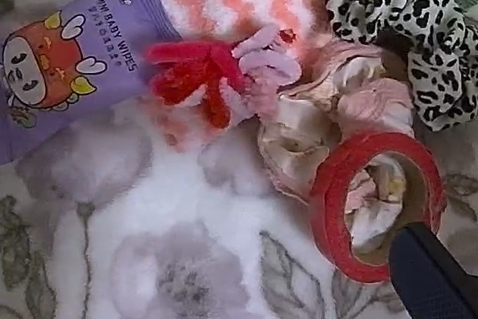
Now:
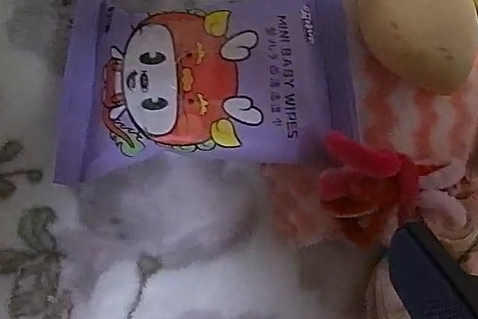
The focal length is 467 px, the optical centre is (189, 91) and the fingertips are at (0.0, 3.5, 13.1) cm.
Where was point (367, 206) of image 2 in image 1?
[193, 88]
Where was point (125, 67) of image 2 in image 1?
[5, 71]
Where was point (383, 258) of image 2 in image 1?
[258, 132]
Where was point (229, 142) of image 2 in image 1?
[86, 90]
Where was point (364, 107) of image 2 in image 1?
[187, 26]
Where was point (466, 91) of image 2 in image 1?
out of view
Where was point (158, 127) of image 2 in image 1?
[36, 98]
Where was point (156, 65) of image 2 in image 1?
[22, 61]
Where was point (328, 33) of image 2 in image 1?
out of view
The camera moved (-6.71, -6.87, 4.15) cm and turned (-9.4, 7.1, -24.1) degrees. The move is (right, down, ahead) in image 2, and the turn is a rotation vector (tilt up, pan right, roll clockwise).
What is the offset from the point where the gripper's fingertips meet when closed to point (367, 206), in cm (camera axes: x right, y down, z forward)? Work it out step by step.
Same point in image 1: (193, 88)
Lens distortion: noticeable, but triangulation still works here
Corrected for the turn = (193, 88) rotated by (9.4, -7.1, 24.1) degrees = (153, 2)
Disparity in x = 153 - 367 = -214 px
Pixels from centre = 153 - 189 = -36 px
Depth = (focal length * move right - pixels from centre * move ahead) / disparity = (467 * (-6.71) - (-36) * 4.15) / (-214) = (-3133.57 - (-149.4)) / (-214) = -2984.17 / (-214) = 13.9 cm
Right of the camera ~ 5.7 cm
Down from the camera ~ 3.7 cm
Offset = (right, down, depth) - fingertips = (5.7, 3.7, 13.9) - (0.0, 3.5, 13.1) = (5.7, 0.2, 0.8) cm
Between the fingers? no
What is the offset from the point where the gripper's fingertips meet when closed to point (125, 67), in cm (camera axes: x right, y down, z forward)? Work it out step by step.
Same point in image 1: (5, 71)
Lens distortion: noticeable, but triangulation still works here
Corrected for the turn = (5, 71) rotated by (9.4, -7.1, 24.1) degrees = (-28, -102)
Disparity in y = -102 - 67 = -169 px
Pixels from centre = -102 - 91 = -193 px
Depth = (focal length * move down - pixels from centre * move ahead) / disparity = (467 * (-6.87) - (-193) * 4.15) / (-169) = (-3208.29 - (-800.95)) / (-169) = -2407.34 / (-169) = 14.2 cm
Right of the camera = (x - centre x) * depth / focal length = (125 - 189) * 14.2 / 467 = -1.9 cm
Down from the camera = (y - centre y) * depth / focal length = (67 - 91) * 14.2 / 467 = -0.7 cm
Offset = (right, down, depth) - fingertips = (-1.9, -0.7, 14.2) - (0.0, 3.5, 13.1) = (-1.9, -4.2, 1.1) cm
Between the fingers? no
